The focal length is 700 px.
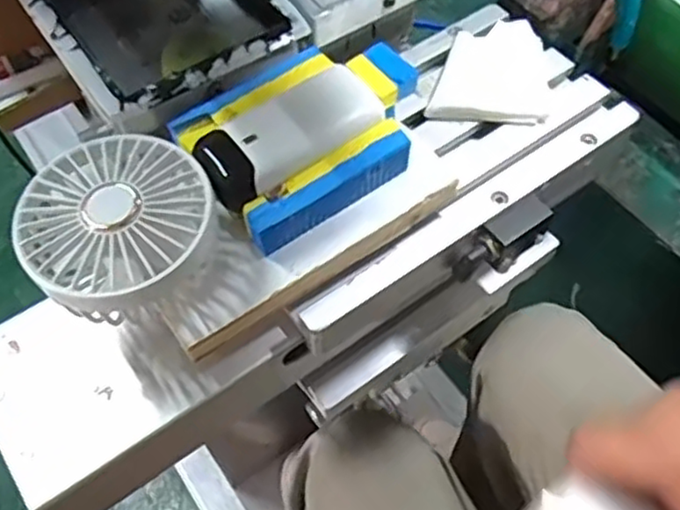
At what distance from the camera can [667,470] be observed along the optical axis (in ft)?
1.229

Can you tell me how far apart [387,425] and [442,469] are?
0.054 metres

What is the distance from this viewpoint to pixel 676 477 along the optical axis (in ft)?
1.226

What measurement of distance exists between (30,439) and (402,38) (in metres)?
0.352

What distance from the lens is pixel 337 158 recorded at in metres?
0.349

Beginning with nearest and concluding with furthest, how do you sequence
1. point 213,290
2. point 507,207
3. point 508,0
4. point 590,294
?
point 213,290 < point 507,207 < point 508,0 < point 590,294

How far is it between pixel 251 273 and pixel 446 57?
7.81 inches

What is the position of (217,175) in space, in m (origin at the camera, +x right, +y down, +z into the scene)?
(-0.060, -0.039, 0.342)

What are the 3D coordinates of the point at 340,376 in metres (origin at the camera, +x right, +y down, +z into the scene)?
(0.000, 0.075, 0.435)

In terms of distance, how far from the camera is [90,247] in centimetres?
30.5

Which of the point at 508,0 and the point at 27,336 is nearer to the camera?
the point at 27,336

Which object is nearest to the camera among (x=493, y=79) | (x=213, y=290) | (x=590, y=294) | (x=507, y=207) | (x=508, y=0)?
(x=213, y=290)

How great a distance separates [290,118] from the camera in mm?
350

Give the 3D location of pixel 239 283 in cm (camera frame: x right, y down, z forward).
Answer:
(-4.9, 1.4, 34.5)

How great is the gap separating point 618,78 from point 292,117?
0.455 meters

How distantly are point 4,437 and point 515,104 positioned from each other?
0.335 meters

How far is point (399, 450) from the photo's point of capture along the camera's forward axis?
1.758ft

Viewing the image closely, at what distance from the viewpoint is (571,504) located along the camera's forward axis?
0.410 m

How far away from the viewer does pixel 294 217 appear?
1.123 ft

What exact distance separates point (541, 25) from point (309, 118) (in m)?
0.308

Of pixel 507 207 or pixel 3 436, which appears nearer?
pixel 3 436

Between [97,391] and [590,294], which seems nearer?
[97,391]

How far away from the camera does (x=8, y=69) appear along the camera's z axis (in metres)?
0.516
